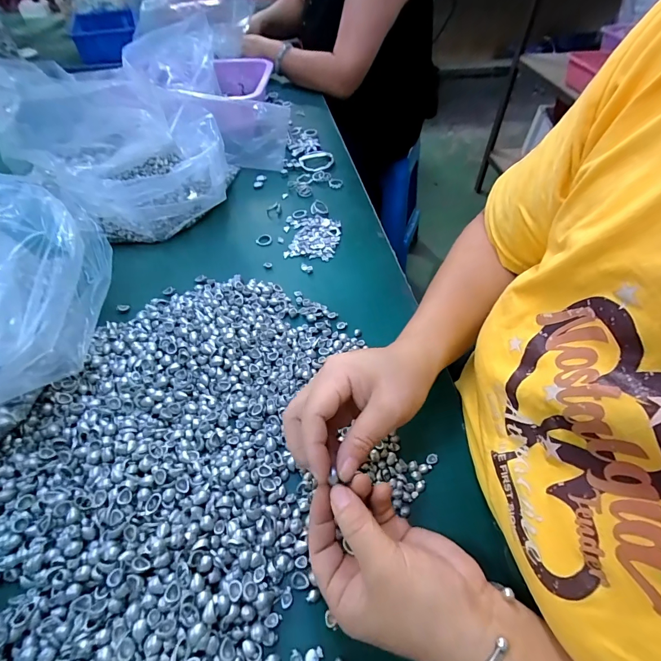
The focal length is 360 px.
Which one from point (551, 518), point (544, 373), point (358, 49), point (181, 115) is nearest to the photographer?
point (551, 518)

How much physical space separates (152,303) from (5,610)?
291mm

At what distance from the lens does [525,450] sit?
223 mm

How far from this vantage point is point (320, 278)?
1.497ft

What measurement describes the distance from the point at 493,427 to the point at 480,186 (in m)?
1.701

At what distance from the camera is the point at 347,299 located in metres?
0.432

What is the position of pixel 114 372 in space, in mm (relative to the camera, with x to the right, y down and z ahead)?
(-215, 42, 361)

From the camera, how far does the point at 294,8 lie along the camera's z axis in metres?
0.866

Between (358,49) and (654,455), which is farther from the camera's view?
(358,49)

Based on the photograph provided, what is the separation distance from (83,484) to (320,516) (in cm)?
20.7

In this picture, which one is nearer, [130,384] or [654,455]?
[654,455]

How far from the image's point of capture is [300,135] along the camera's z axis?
676 mm

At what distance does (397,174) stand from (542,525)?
1.109m

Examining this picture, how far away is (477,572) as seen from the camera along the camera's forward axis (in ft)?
0.700

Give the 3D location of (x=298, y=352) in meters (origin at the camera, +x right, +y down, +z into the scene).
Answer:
(-0.034, 0.023, 0.383)

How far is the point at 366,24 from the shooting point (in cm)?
69.8

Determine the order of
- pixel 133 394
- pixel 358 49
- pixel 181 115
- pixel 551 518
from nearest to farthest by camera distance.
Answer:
pixel 551 518 < pixel 133 394 < pixel 181 115 < pixel 358 49

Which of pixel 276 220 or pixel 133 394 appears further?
pixel 276 220

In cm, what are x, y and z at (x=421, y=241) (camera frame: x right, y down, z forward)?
(38.2, -37.5, 152.8)

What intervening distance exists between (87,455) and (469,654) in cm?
30.5

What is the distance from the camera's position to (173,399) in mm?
344

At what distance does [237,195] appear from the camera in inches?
22.50

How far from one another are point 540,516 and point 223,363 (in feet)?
0.926
